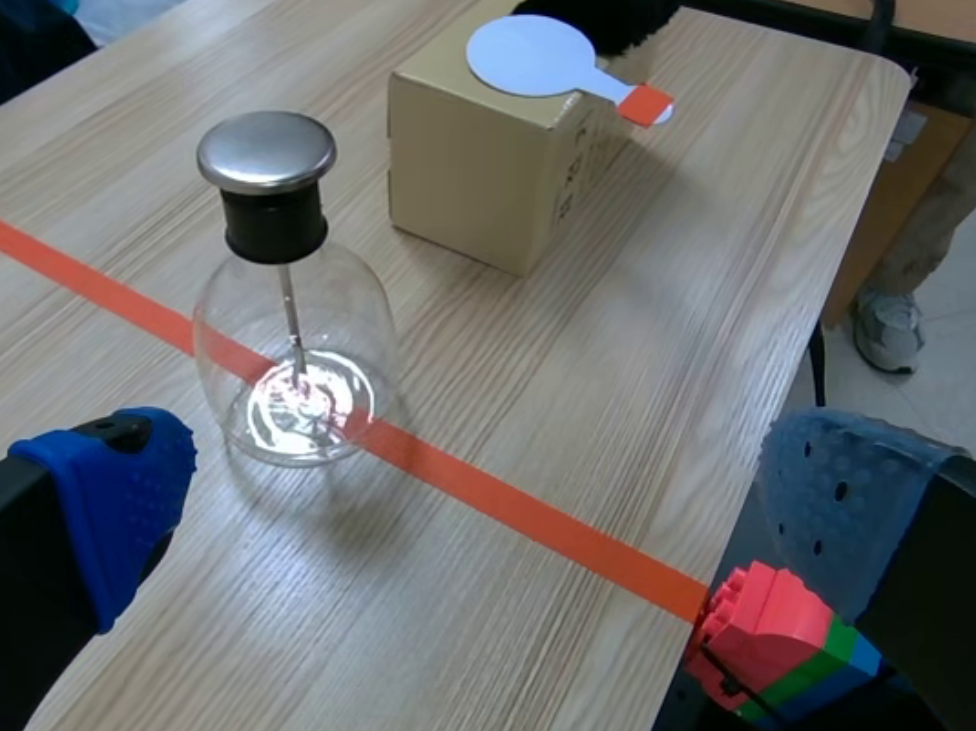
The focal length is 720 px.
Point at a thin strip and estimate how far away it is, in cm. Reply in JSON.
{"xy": [486, 494], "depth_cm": 34.7}
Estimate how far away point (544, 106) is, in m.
0.363
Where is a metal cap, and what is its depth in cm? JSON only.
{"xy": [272, 150], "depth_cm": 25.3}
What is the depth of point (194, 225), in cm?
46.3
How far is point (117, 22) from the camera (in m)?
1.991
